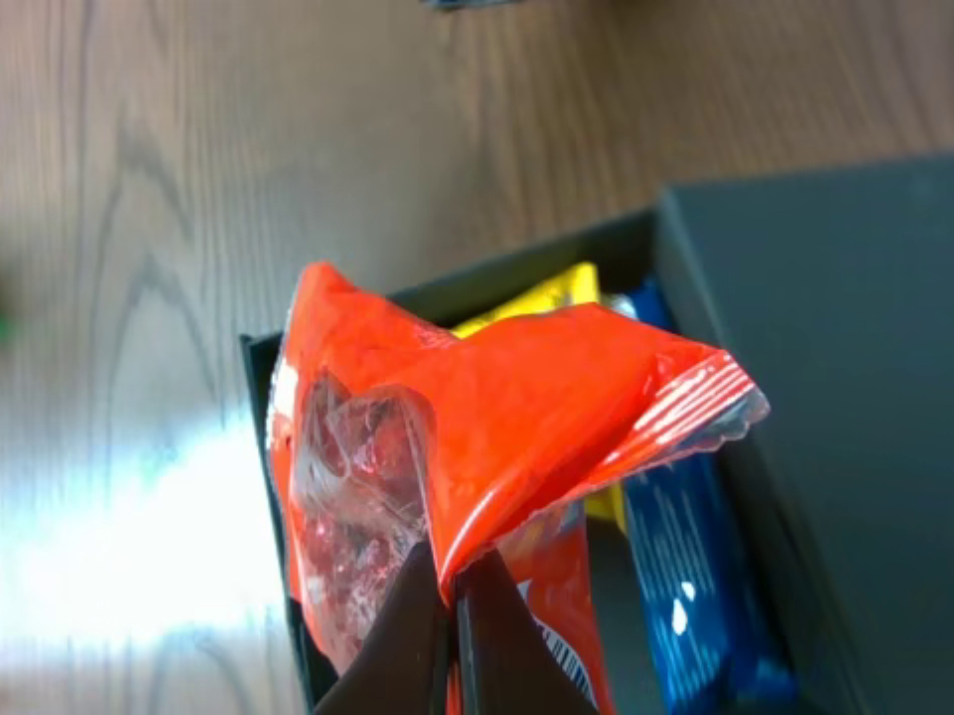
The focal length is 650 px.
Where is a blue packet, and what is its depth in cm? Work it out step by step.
Position in the image: (712, 642)
Opposite edges: (646, 609), (748, 575)
Span in the image = √((748 - 646)² + (609 - 575)²) = 108 px
Physical span ≈ 4.1 cm
Distance = focal length × physical span / span in the image = 650 × 4.1 / 108 = 24.7 cm
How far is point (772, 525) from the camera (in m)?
0.222
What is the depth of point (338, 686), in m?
0.060
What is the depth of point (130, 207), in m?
0.412
